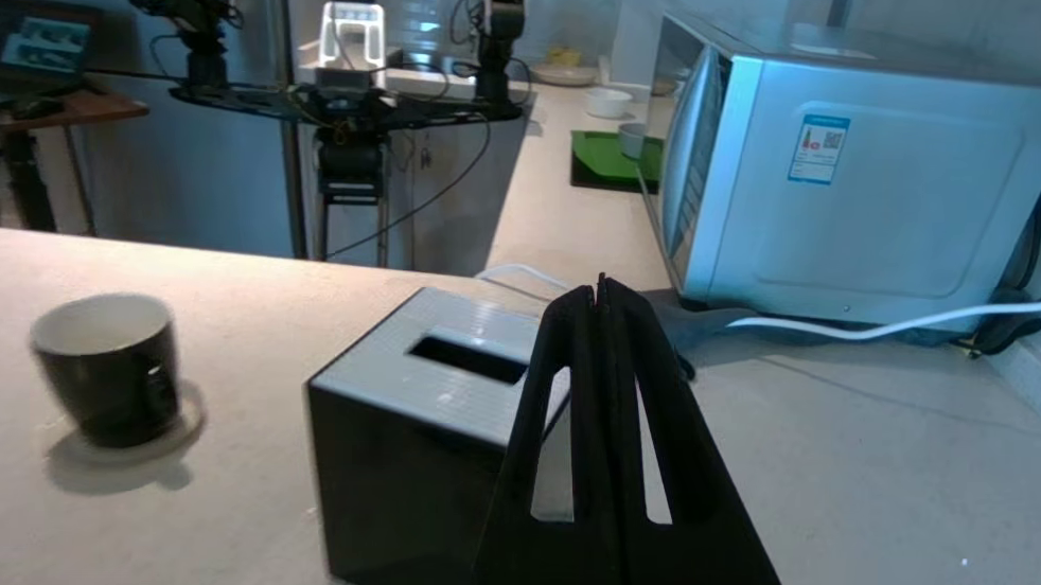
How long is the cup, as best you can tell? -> roughly 0.121 m
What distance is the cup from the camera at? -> roughly 0.467 m
